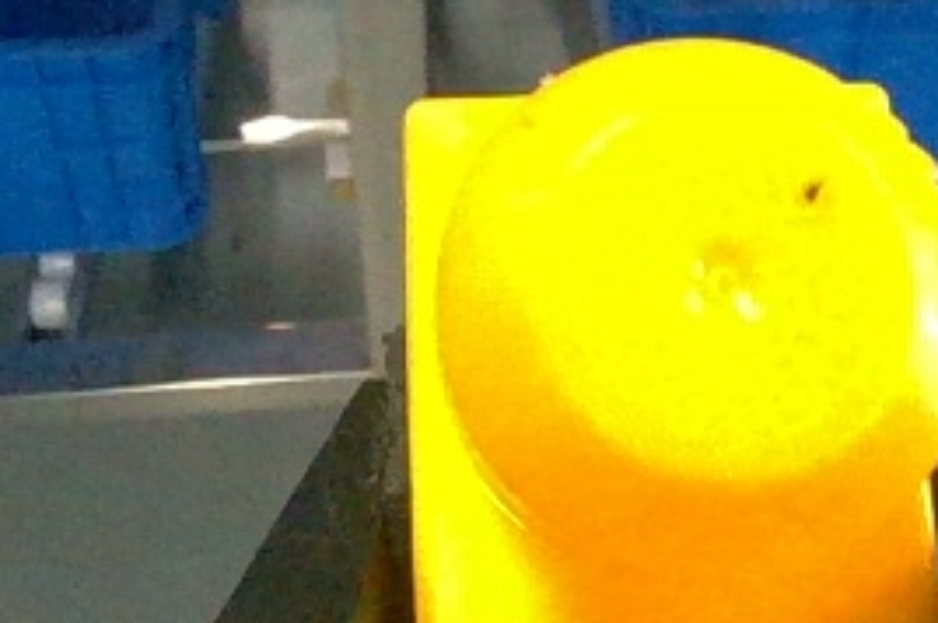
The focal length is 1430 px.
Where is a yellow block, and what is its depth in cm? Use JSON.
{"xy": [694, 306], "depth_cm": 7.0}
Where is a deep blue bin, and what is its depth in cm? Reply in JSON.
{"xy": [33, 141], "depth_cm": 85.5}
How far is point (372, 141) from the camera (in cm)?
68.7
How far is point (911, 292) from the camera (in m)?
0.072
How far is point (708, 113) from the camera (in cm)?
7.4
